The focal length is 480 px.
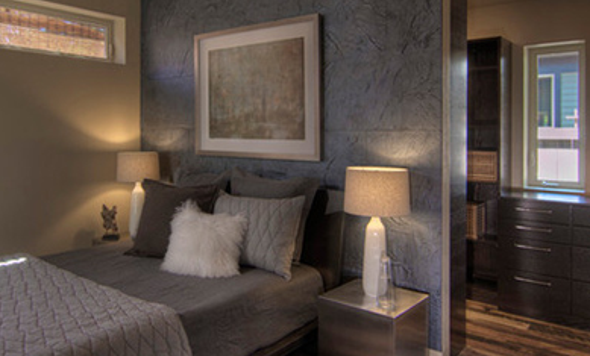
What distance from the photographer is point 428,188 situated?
2836 millimetres

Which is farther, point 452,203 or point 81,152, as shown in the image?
point 81,152

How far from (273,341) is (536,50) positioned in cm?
351

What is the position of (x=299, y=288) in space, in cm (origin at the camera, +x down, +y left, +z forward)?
(62, -2, 278)

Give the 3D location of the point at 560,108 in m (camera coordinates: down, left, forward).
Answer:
(-0.61, -2.28, 4.35)

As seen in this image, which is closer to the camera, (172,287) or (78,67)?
(172,287)

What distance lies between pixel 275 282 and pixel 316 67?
1427 millimetres

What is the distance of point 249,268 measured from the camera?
283 centimetres

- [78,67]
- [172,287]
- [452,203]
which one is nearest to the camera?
[172,287]

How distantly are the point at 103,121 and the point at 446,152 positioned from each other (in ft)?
9.30

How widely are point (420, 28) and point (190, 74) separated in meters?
1.98

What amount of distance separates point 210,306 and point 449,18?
6.70 ft

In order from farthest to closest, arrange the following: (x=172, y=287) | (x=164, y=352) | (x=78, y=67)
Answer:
1. (x=78, y=67)
2. (x=172, y=287)
3. (x=164, y=352)

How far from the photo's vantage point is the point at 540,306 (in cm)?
370

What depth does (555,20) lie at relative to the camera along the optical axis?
13.8 feet

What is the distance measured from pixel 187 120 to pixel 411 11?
2.07 meters

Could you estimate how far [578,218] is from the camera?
11.6 ft

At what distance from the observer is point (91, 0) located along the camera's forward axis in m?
3.85

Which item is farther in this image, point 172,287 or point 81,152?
point 81,152

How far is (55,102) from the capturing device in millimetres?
3667

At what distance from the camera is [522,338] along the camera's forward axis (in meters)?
3.40

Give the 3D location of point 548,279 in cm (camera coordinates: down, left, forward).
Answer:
(72, -180, 366)

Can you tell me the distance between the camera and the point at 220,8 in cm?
369
